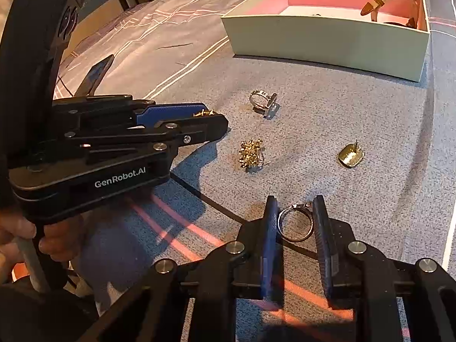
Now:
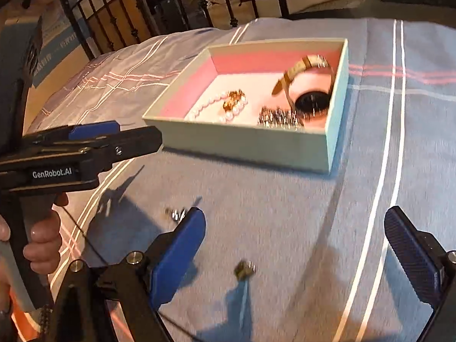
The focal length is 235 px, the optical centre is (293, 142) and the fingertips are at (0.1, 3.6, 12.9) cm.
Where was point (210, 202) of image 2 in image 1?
[303, 93]
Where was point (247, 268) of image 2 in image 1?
[353, 152]
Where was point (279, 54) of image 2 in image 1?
out of view
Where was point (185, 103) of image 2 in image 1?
[270, 11]
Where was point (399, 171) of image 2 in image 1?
out of view
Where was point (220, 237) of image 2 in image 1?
[318, 123]
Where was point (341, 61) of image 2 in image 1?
out of view
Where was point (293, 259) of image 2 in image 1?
[400, 146]
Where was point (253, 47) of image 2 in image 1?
out of view
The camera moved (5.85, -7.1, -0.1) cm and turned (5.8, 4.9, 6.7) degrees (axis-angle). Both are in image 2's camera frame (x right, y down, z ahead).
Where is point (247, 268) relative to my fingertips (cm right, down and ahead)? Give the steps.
Same point in image 1: (353, 152)
Lens distortion: too large to triangulate
Estimated depth ≈ 14.5 cm
Right of the camera ≈ -3.2 cm
Down from the camera ≈ 8.8 cm
From the fingertips = (right, down, depth) - fingertips = (-3.2, 8.8, 14.5) - (0.1, 3.6, 12.9) = (-3.3, 5.2, 1.6) cm
Between the fingers? no
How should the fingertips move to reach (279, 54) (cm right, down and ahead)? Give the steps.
Same point in image 1: out of view, so can't triangulate
Estimated depth ≈ 28.6 cm
Right of the camera ≈ -1.8 cm
Down from the camera ≈ -11.2 cm
From the fingertips = (right, down, depth) - fingertips = (-1.8, -11.2, 28.6) - (0.1, 3.6, 12.9) = (-1.9, -14.8, 15.7) cm
Between the fingers? no
